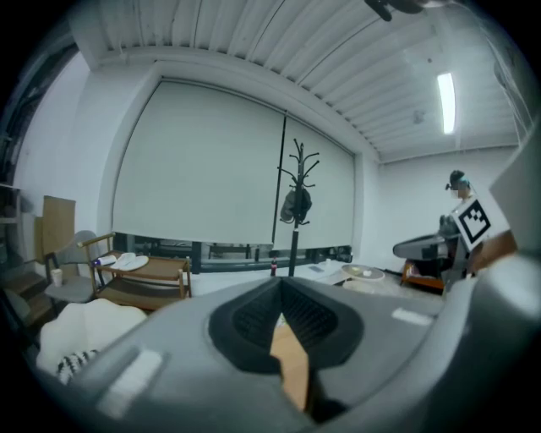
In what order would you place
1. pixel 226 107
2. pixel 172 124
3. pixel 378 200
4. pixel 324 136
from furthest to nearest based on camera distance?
pixel 378 200 > pixel 324 136 > pixel 226 107 > pixel 172 124

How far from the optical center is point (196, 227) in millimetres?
1076

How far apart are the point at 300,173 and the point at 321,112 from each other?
1.335m

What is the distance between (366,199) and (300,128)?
1771 millimetres

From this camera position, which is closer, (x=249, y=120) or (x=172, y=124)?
(x=172, y=124)

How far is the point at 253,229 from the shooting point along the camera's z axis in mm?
1345

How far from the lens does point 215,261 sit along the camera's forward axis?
4.638 ft

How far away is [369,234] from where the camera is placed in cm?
225.9

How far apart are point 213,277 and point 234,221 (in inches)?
24.64

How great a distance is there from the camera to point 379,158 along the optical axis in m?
2.505

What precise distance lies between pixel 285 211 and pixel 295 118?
145.2cm

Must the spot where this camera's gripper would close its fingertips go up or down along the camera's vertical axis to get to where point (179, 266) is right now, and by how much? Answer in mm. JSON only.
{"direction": "down", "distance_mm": 289}

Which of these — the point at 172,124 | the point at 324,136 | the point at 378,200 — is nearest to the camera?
the point at 172,124

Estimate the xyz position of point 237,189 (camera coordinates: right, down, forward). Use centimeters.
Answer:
(-40.5, -24.5, 126.4)

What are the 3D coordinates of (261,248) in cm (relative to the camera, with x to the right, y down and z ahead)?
(-22.6, 50.8, 178.0)

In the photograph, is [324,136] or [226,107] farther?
[324,136]

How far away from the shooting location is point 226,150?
3.929 ft

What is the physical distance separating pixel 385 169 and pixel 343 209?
187.2 cm

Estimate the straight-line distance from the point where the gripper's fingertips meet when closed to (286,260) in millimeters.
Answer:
1856

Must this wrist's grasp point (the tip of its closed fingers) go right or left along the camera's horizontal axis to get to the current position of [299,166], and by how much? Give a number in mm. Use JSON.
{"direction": "right", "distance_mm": 178}

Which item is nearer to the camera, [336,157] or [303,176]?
[303,176]

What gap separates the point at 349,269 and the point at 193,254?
188.4cm

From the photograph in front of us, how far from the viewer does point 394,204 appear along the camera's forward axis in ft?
7.709

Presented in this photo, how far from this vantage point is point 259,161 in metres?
1.371

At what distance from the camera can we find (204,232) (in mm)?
1113

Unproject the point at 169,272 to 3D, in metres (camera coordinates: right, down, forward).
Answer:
(-0.612, 0.341, 0.557)

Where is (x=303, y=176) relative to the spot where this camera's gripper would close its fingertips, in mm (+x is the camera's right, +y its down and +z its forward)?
(202, -353, 903)
